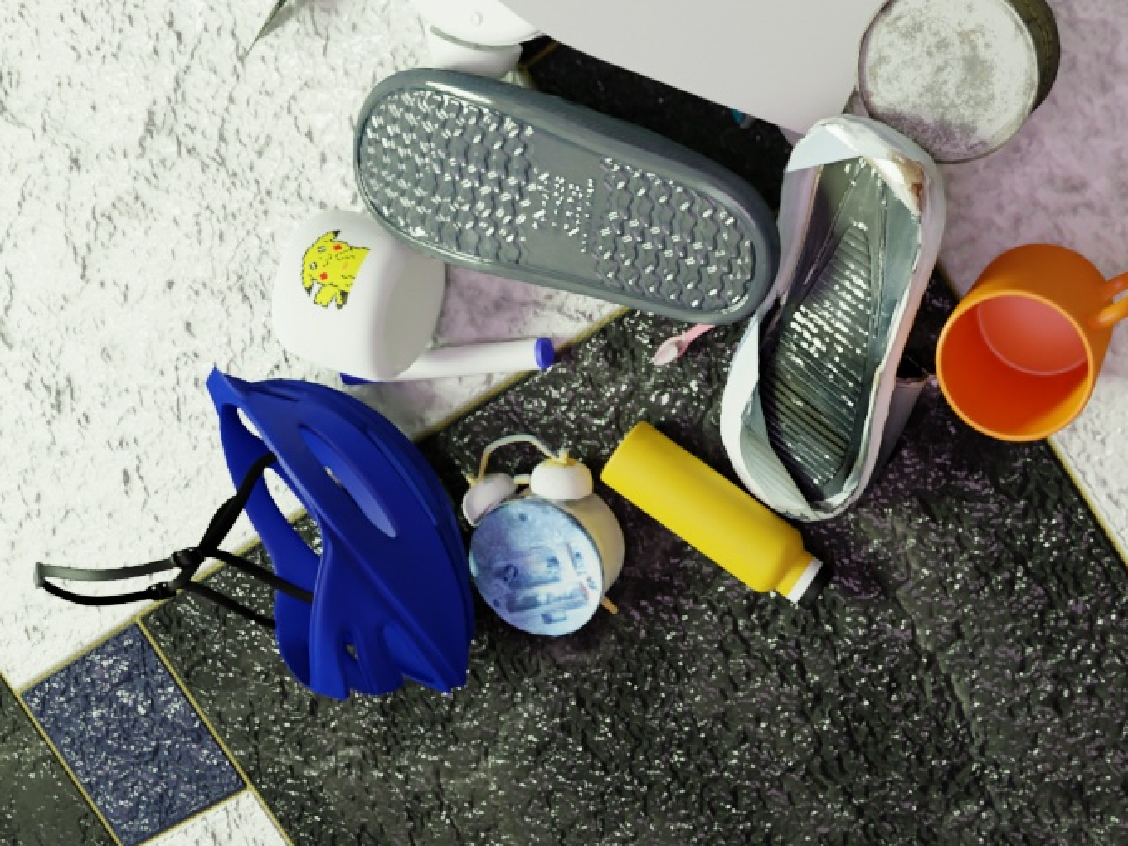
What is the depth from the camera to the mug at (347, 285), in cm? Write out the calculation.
Edges: (271, 295), (444, 295)
Physical size parallel to the image plane ≈ 10.3 cm
Size in pixels = 444 − 271 = 173 px
Focal length ≈ 1520 px
Distance = focal length × physical size / size in pixels = 1520 × 10.3 / 173 = 90.5 cm
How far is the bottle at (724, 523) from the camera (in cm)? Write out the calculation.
Edges: (617, 447), (811, 586)
Physical size parallel to the image plane ≈ 14.0 cm
Size in pixels = √((811 − 617)² + (586 − 447)²) = 239 px
Distance = focal length × physical size / size in pixels = 1520 × 14.0 / 239 = 89.0 cm
